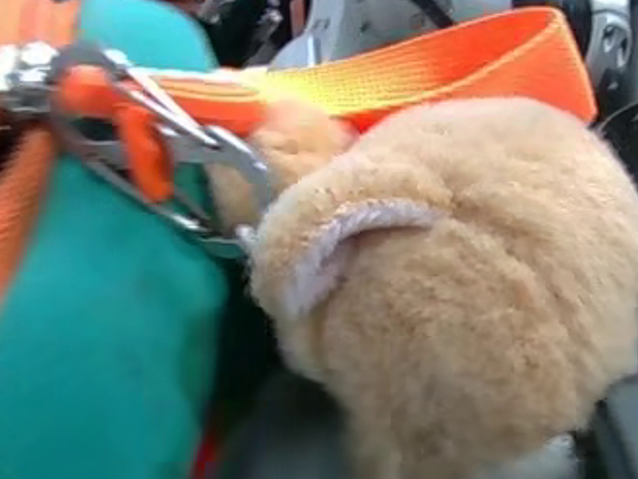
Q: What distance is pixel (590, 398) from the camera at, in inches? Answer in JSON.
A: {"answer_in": 2.8}
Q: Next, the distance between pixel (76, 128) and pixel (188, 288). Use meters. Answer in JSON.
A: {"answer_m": 0.022}
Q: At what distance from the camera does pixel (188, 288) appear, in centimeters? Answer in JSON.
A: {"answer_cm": 8.9}
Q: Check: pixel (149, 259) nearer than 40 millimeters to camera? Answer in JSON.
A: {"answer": false}
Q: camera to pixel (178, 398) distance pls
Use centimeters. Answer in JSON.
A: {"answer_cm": 8.4}
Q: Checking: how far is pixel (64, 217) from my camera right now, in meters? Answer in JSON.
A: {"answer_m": 0.086}
